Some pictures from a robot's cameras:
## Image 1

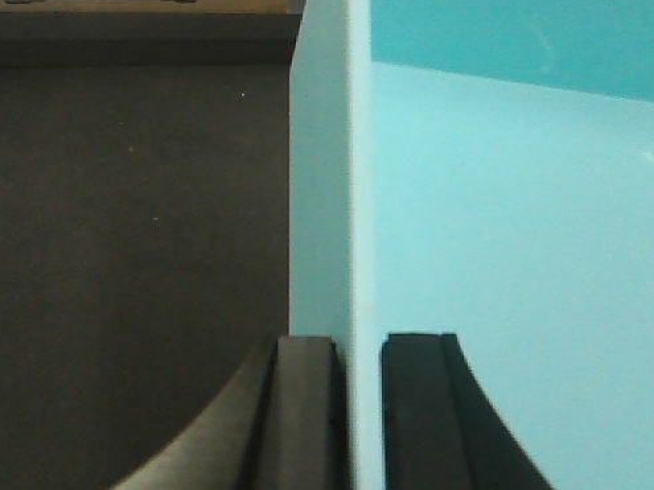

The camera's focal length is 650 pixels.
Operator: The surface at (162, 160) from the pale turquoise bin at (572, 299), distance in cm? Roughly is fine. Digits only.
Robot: 62
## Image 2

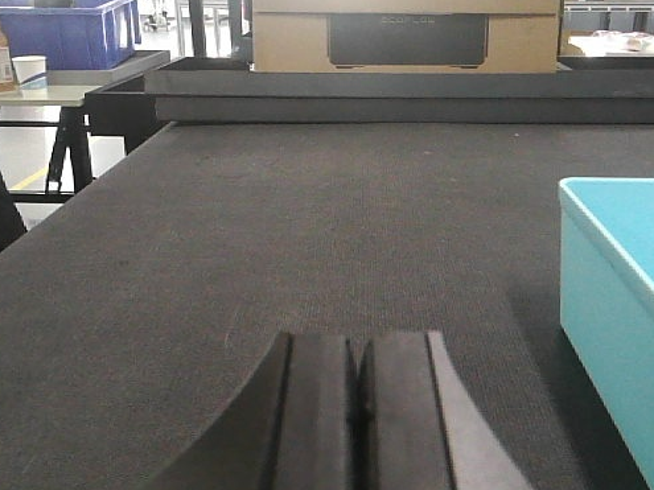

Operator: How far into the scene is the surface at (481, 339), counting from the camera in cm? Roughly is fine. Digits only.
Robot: 44
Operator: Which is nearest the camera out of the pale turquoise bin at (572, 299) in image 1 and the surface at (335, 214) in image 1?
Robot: surface at (335, 214) in image 1
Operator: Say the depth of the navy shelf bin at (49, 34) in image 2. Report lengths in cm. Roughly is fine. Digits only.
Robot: 153
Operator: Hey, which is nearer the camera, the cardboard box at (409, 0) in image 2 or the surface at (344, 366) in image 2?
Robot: surface at (344, 366) in image 2
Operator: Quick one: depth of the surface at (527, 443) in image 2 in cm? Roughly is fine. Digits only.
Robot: 35
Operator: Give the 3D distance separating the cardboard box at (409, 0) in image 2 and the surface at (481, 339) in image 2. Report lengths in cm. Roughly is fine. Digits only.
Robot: 66
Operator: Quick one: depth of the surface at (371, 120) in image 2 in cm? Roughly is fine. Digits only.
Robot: 99
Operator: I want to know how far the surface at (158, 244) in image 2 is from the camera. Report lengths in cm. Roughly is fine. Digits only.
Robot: 60
